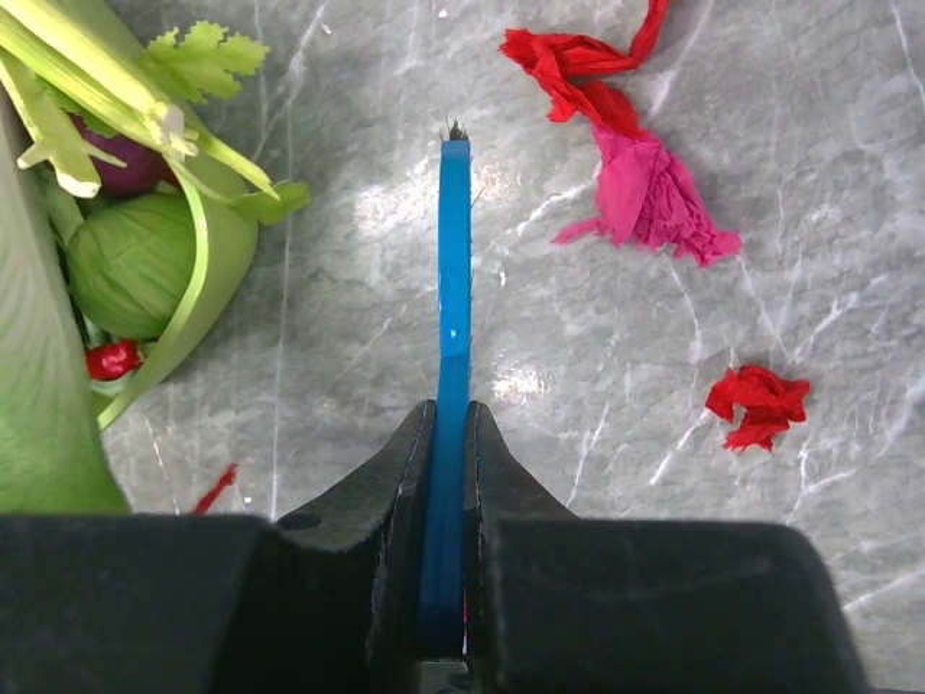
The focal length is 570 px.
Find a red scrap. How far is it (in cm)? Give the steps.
Position in the image: (772, 401)
Edge pixels: (750, 445), (762, 368)
Span in the image = sqrt((762 - 750)^2 + (445 - 368)^2) = 78 px
Actual span: about 4.1 cm
Depth = focal length * actual span / span in the image = 570 * 4.1 / 78 = 30.0 cm
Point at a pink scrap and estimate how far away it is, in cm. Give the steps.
Position in the image: (651, 203)
Edge pixels: (647, 246), (663, 146)
Span in the image = sqrt((663 - 647)^2 + (246 - 146)^2) = 101 px
Actual span: about 5.1 cm
Depth = focal length * actual span / span in the image = 570 * 5.1 / 101 = 28.8 cm
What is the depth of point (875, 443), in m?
0.303
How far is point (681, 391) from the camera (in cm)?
33.0
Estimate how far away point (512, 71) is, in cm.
31.6
